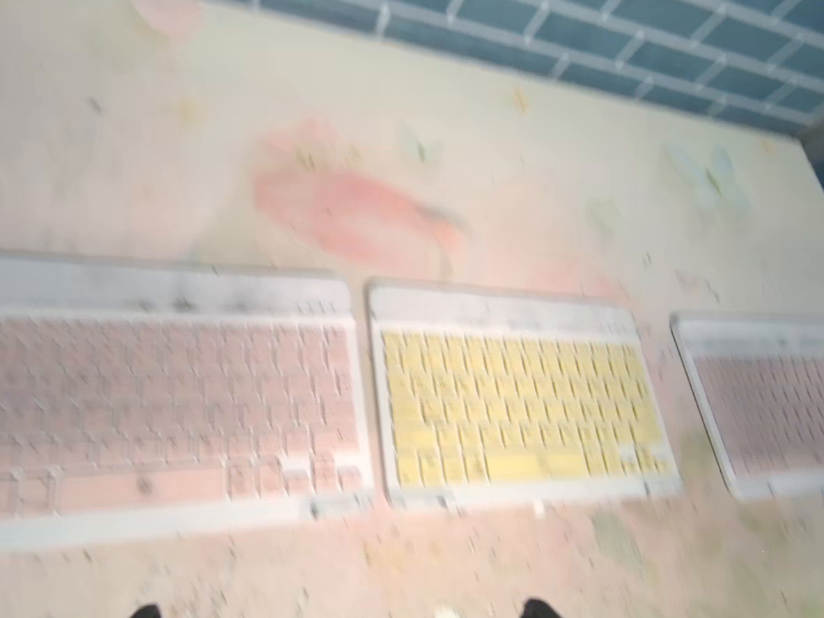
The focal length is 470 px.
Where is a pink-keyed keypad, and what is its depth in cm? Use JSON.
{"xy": [66, 416], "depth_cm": 25.0}
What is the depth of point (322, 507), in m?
0.270
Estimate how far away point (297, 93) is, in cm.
38.3
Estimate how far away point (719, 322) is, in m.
0.435
